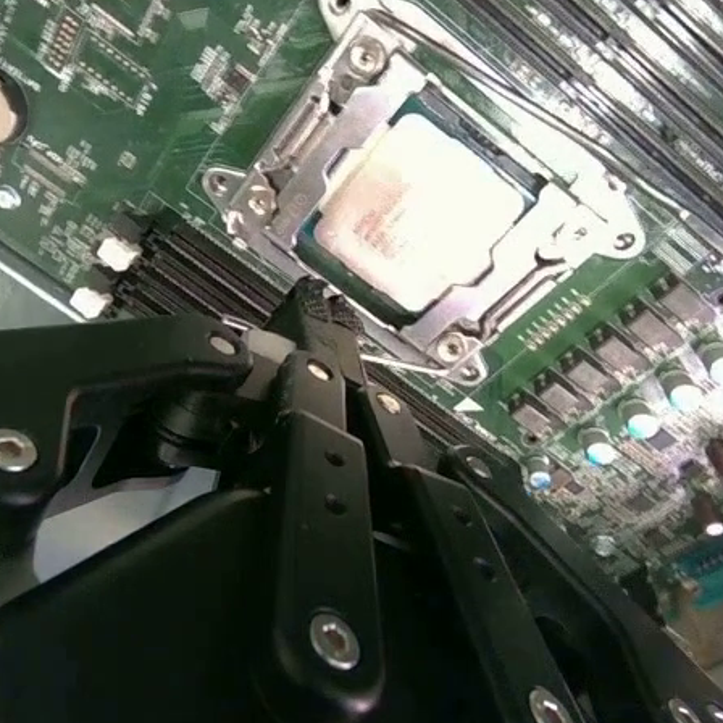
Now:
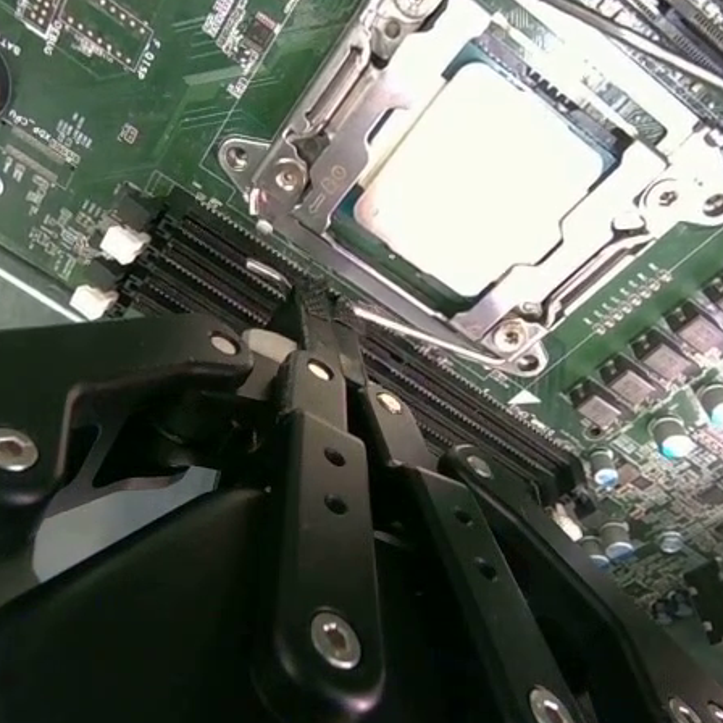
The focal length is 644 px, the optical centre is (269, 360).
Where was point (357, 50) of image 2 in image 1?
[316, 99]
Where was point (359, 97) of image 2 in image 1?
[318, 137]
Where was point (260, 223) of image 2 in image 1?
[236, 241]
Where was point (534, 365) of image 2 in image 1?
[476, 375]
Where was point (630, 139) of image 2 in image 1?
[546, 182]
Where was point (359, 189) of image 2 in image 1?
[318, 214]
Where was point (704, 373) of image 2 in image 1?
[624, 389]
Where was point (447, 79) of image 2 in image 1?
[391, 126]
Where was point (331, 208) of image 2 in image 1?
[295, 230]
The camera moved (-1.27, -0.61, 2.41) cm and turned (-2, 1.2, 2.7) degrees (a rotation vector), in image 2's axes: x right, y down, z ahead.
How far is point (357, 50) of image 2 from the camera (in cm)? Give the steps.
Same point in image 1: (316, 99)
Lens distortion: small
With the camera's turn undone = (316, 99) rotated by (2, -1.2, -2.7) degrees = (290, 71)
Parallax in x = 290 - 357 = -67 px
Pixels from centre = 290 - 269 = 21 px
Depth = (focal length · move right - pixels from centre · move ahead) / parallax = (644 · (-1.27) - 21 · 2.41) / (-67) = (-817.88 - 50.61) / (-67) = -868.49 / (-67) = 13.0 cm
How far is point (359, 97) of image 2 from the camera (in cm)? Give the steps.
Same point in image 1: (318, 137)
Lens distortion: small
With the camera's turn undone = (318, 137) rotated by (2, -1.2, -2.7) degrees = (294, 110)
Parallax in x = 294 - 359 = -65 px
Pixels from centre = 294 - 269 = 25 px
Depth = (focal length · move right - pixels from centre · move ahead) / parallax = (644 · (-1.27) - 25 · 2.41) / (-65) = (-817.88 - 60.25) / (-65) = -878.13 / (-65) = 13.5 cm
